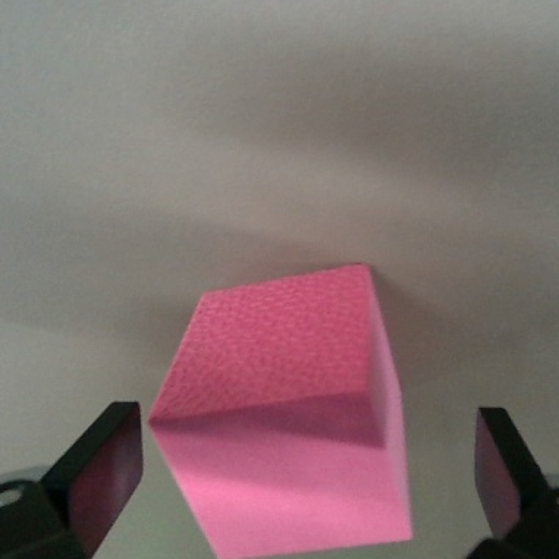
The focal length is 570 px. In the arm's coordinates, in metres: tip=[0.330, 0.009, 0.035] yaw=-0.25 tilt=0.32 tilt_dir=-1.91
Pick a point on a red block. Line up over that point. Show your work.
Red block: pixel (288, 427)
Where the gripper would land: (309, 435)
Offset right in the image ≈ -0.003 m
Offset up in the image ≈ 0.022 m
Image right, in the arm's axes = (cos(yaw), sin(yaw)) = (cos(-0.25), sin(-0.25)) = (0.969, -0.247)
Image up, in the arm's axes = (-sin(yaw), cos(yaw)) = (0.247, 0.969)
Move = offset right * image right + offset up * image up = -0.003 * (0.969, -0.247) + 0.022 * (0.247, 0.969) = (0.003, 0.022) m
New position = tip + move = (0.330, 0.009) + (0.003, 0.022) = (0.333, 0.031) m
Length of the move = sqrt(0.003^2 + 0.022^2) = 0.022 m
Lined up before moving (within 0.02 m)? 0.022 >= 0.02, so no
